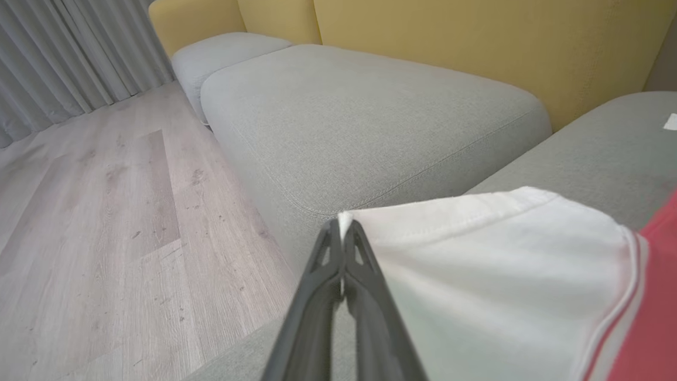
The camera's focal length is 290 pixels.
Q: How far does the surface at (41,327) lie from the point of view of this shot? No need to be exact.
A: approximately 754 mm
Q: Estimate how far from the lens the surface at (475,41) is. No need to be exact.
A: approximately 681 mm
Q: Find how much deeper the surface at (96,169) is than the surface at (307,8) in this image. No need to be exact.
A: approximately 232 mm
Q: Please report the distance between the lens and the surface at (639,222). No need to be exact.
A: approximately 244 mm
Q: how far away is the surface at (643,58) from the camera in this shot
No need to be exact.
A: approximately 561 mm
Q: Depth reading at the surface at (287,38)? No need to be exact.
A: approximately 1602 mm
